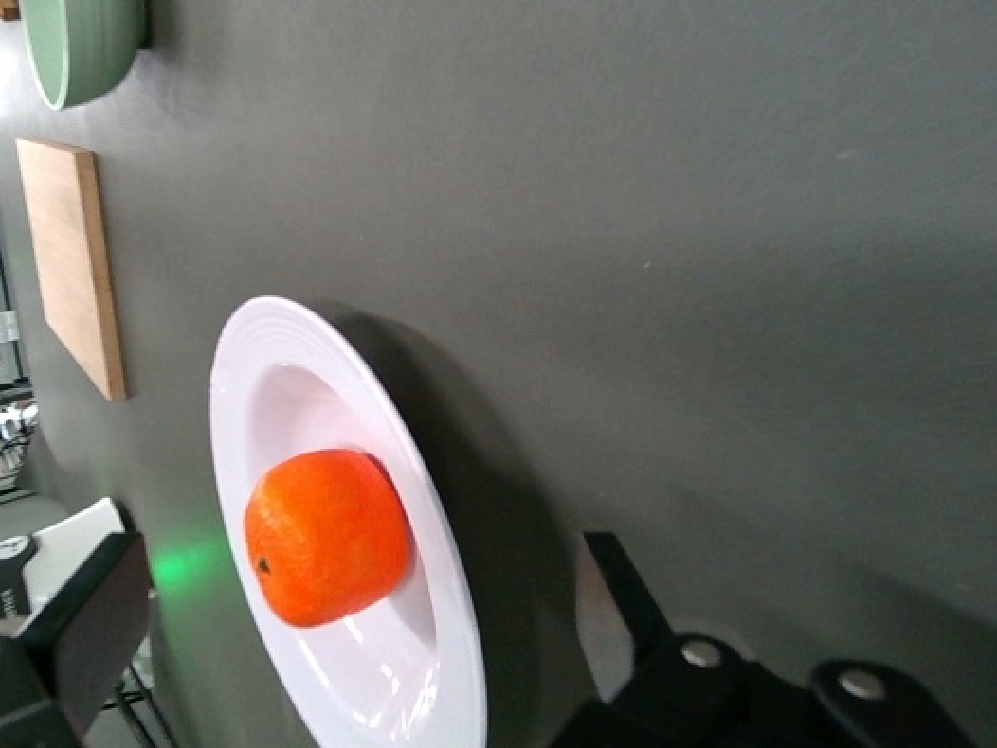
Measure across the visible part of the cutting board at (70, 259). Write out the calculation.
Real size: about 23.9 cm
Endpoints: (55, 142), (84, 369)
Size in the image = sqrt((84 - 55)^2 + (369 - 142)^2) = 229 px
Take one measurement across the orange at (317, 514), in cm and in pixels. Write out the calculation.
Real size: about 6.3 cm
Endpoints: (294, 457), (356, 610)
Size in the image = sqrt((356 - 294)^2 + (610 - 457)^2) = 165 px
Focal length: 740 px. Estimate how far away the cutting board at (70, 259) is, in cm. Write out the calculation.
Distance from the camera = focal length * real size / size in the image = 740 * 23.9 / 229 = 77.2 cm
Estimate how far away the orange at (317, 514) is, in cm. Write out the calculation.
Distance from the camera = focal length * real size / size in the image = 740 * 6.3 / 165 = 28.3 cm
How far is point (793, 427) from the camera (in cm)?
16.4
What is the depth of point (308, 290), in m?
0.349
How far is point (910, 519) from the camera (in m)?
0.147
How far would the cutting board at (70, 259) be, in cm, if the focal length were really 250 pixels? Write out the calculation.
Distance from the camera = focal length * real size / size in the image = 250 * 23.9 / 229 = 26.1 cm
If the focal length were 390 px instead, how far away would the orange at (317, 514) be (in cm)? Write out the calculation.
Distance from the camera = focal length * real size / size in the image = 390 * 6.3 / 165 = 14.9 cm
